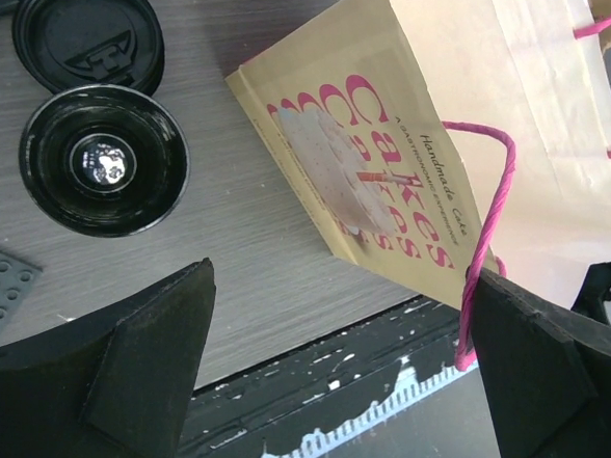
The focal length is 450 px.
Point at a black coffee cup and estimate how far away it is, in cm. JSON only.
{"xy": [102, 150], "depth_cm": 33.5}
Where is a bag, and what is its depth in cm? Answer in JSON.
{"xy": [448, 45], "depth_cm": 30.0}
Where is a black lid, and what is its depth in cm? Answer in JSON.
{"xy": [87, 32], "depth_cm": 31.6}
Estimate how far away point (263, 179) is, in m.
0.44
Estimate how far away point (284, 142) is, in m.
0.39
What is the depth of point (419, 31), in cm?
30.4
